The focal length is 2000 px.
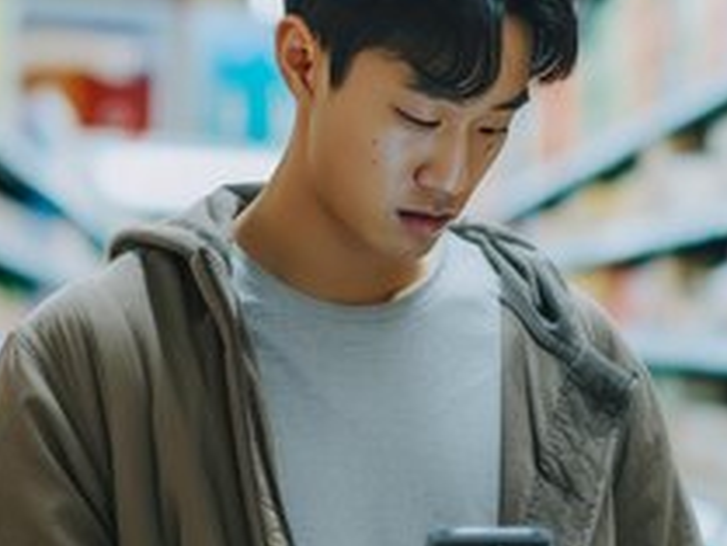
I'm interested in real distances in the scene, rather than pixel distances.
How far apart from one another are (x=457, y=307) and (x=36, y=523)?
39cm

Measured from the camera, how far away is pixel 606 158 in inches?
219

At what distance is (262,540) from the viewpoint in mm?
1467

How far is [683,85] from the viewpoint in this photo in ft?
15.6

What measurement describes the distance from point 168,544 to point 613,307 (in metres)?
4.32

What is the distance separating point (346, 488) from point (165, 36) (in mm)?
7276

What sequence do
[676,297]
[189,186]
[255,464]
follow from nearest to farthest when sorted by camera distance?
[255,464]
[676,297]
[189,186]

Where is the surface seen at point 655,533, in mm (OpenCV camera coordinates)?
(235, 210, 1612)

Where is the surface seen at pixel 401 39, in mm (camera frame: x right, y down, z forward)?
(28, -172, 1475)

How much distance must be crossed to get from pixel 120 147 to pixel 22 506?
7.07 meters

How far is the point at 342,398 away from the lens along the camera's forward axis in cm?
155

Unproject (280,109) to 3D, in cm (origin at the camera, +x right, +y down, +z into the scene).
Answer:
(-37, -72, 878)

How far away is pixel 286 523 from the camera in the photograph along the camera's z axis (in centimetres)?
148

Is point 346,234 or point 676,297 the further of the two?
point 676,297

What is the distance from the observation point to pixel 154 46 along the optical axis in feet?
28.5

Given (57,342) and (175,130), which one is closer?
(57,342)

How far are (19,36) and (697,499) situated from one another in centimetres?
457

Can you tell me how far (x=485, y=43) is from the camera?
146 centimetres

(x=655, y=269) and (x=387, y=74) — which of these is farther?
(x=655, y=269)

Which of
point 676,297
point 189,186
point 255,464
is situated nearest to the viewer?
point 255,464

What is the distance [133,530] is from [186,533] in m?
0.04

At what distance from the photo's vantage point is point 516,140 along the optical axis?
25.1 feet

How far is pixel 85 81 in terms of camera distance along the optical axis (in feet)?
28.4
